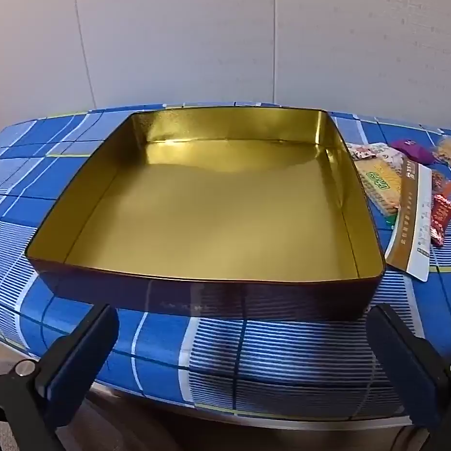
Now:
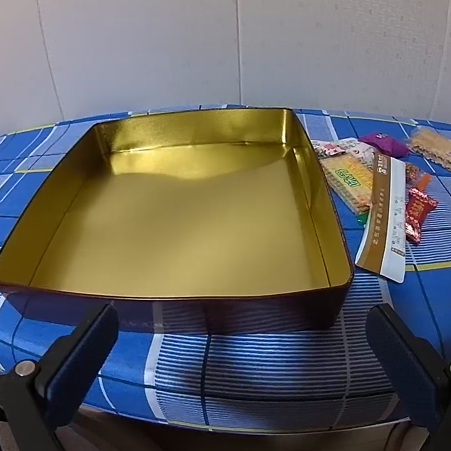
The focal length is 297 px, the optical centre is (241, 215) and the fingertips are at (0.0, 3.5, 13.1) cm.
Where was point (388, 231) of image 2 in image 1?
[415, 233]
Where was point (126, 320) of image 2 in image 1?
[165, 302]
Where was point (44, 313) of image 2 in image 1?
[76, 293]
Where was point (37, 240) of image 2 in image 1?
[73, 221]
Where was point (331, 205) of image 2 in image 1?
[365, 204]
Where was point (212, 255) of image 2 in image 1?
[246, 246]
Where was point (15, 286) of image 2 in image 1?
[50, 264]
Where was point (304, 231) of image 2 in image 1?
[335, 227]
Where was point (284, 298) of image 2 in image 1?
[315, 287]
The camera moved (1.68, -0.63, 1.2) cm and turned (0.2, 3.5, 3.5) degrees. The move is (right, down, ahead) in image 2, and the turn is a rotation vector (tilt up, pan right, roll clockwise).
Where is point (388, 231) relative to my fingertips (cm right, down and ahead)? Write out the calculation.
In image 1: (415, 233)
Lens distortion: too large to triangulate
Estimated depth ≈ 23.4 cm
Right of the camera ≈ 12.7 cm
Down from the camera ≈ 1.4 cm
From the fingertips = (right, down, depth) - fingertips = (12.7, 1.4, 23.4) - (0.0, 3.5, 13.1) = (12.7, -2.1, 10.3) cm
Between the fingers? no
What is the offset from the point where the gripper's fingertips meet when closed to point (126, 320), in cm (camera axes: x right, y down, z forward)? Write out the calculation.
In image 1: (165, 302)
Lens distortion: too large to triangulate
Estimated depth ≈ 18.5 cm
Right of the camera ≈ -7.9 cm
Down from the camera ≈ 7.2 cm
From the fingertips = (right, down, depth) - fingertips = (-7.9, 7.2, 18.5) - (0.0, 3.5, 13.1) = (-7.9, 3.7, 5.4) cm
Between the fingers? no
